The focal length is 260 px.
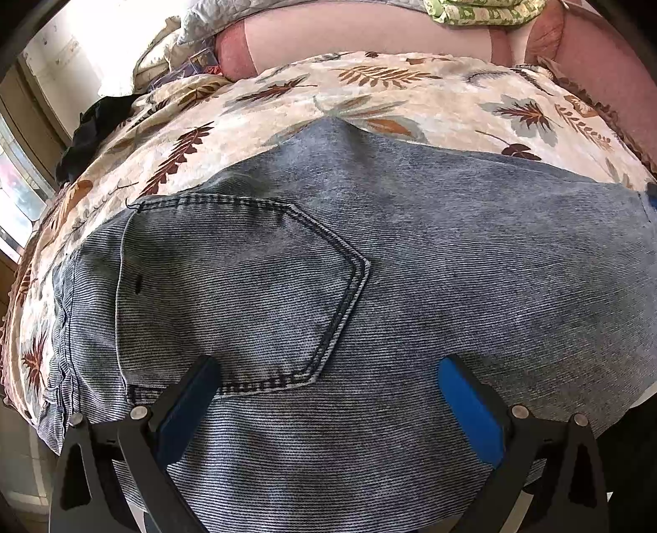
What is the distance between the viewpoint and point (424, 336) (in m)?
0.102

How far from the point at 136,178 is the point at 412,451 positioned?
386mm

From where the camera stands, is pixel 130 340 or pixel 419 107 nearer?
pixel 130 340

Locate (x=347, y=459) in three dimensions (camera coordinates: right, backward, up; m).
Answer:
(0.007, -0.077, -0.073)

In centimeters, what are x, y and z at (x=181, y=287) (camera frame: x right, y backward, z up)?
(-7.1, -11.0, -0.9)

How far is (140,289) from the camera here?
10.1 cm

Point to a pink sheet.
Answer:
(370, 33)

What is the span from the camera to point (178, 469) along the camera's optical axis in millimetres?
71

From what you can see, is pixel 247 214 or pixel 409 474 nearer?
pixel 409 474

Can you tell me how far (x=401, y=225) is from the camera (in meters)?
0.132

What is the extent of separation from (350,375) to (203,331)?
0.067 m

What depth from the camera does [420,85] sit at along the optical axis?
10.93 inches

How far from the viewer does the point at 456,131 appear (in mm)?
210

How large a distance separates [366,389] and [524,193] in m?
0.169

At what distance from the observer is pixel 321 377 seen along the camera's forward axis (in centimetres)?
9.7

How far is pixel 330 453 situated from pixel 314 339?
4.8 cm

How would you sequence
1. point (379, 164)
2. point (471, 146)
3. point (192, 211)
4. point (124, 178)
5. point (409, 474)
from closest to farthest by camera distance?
point (409, 474), point (192, 211), point (379, 164), point (471, 146), point (124, 178)

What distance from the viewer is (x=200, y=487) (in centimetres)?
6.7
